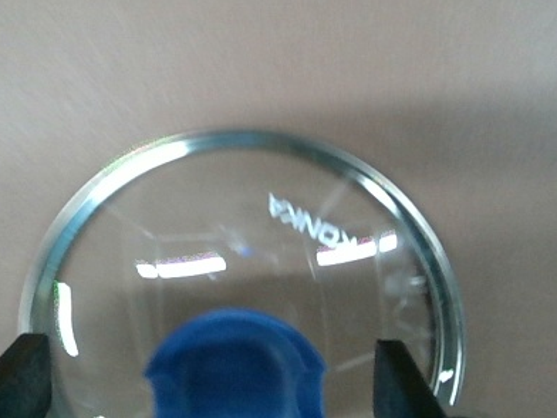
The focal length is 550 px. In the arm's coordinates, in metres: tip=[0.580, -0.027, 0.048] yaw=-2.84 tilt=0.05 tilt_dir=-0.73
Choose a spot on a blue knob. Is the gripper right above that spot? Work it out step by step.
Blue knob: at (235, 377)
Where the gripper would land: (212, 370)
Gap right in the image ≈ 0.007 m
Gap up in the image ≈ -0.002 m
Image right, in the arm's axes = (cos(yaw), sin(yaw)) = (cos(-2.84), sin(-2.84)) = (-0.955, -0.297)
Image up, in the arm's axes = (-sin(yaw), cos(yaw)) = (0.297, -0.955)
Move = gap right × image right + gap up × image up = 0.007 × (-0.955, -0.297) + (-0.002) × (0.297, -0.955) = (-0.007, 0.000) m
Target = tip + move = (0.580, -0.027) + (-0.007, 0.000) = (0.573, -0.027) m
Distance to move = √((-0.007)² + 0.000²) = 0.007 m
Lined up (within 0.02 m)? 0.007 < 0.02, so yes
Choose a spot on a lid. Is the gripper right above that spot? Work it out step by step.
Lid: at (273, 223)
Where the gripper would land: (212, 370)
Gap right in the image ≈ 0.020 m
Gap up in the image ≈ 0.036 m
Image right, in the arm's axes = (cos(yaw), sin(yaw)) = (cos(-2.84), sin(-2.84)) = (-0.955, -0.297)
Image up, in the arm's axes = (-sin(yaw), cos(yaw)) = (0.297, -0.955)
Move = gap right × image right + gap up × image up = 0.020 × (-0.955, -0.297) + 0.036 × (0.297, -0.955) = (-0.008, -0.040) m
Target = tip + move = (0.580, -0.027) + (-0.008, -0.040) = (0.572, -0.067) m
Distance to move = √((-0.008)² + (-0.040)²) = 0.041 m
Lined up (within 0.02 m)? 0.041 ≥ 0.02, so no
